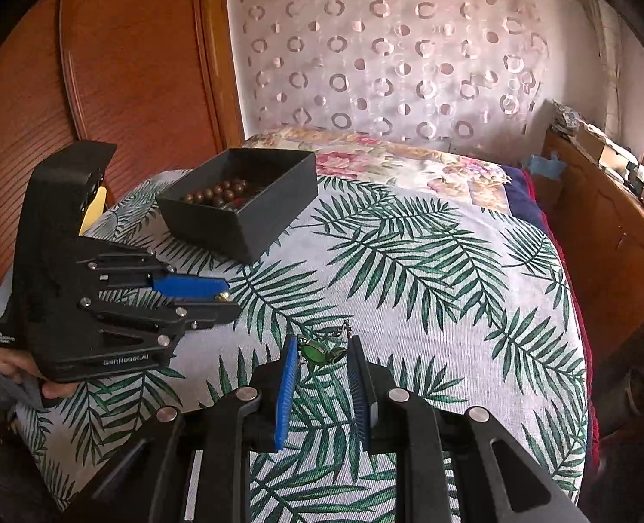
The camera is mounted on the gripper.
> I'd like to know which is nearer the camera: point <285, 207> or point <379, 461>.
Point <379, 461>.
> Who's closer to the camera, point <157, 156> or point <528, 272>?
Point <528, 272>.
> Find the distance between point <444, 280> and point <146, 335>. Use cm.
21.1cm.
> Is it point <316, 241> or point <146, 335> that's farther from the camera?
Point <316, 241>.
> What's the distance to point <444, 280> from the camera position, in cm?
19.9cm.
